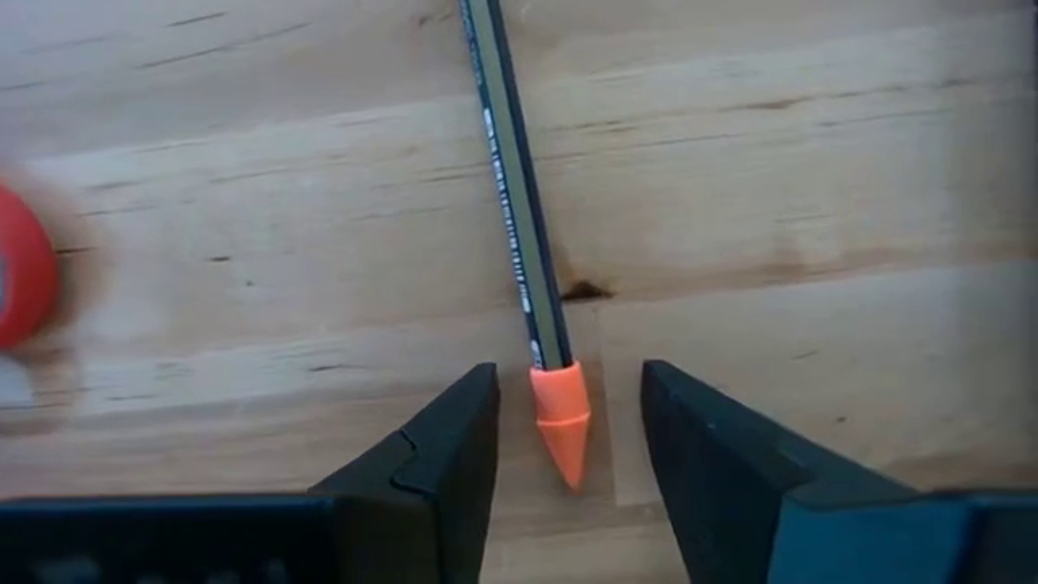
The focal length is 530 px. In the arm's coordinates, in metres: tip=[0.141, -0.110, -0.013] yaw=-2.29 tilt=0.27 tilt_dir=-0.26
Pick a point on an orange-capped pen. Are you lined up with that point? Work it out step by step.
Orange-capped pen: pixel (523, 211)
Spot straight below the gripper: (581, 384)
Error right in the picture ≈ -0.012 m
Error up in the picture ≈ 0.036 m
Picture right, in the arm's axes = (cos(yaw), sin(yaw)) = (cos(-2.29), sin(-2.29)) = (-0.659, -0.752)
Picture up, in the arm's axes = (-sin(yaw), cos(yaw)) = (0.752, -0.659)
Move = error right × picture right + error up × picture up = -0.012 × (-0.659, -0.752) + 0.036 × (0.752, -0.659) = (0.035, -0.015) m
Target = tip + move = (0.141, -0.110) + (0.035, -0.015) = (0.176, -0.125) m
Length of the move = √(0.035² + (-0.015)²) = 0.038 m
Lined up (within 0.02 m)? 0.038 ≥ 0.02, so no
